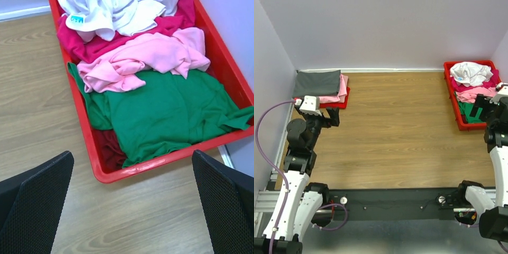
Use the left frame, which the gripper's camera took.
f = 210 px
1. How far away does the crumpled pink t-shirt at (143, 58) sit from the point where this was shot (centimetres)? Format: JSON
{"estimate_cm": 33.7}
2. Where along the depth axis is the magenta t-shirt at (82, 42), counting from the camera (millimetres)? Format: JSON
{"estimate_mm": 371}
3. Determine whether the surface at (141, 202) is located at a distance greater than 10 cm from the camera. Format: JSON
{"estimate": true}
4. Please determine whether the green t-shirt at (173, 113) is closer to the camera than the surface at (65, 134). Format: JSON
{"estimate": true}
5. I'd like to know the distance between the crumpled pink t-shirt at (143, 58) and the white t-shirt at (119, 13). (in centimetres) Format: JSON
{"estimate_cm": 11.7}
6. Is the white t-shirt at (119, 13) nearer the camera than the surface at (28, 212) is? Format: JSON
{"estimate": false}
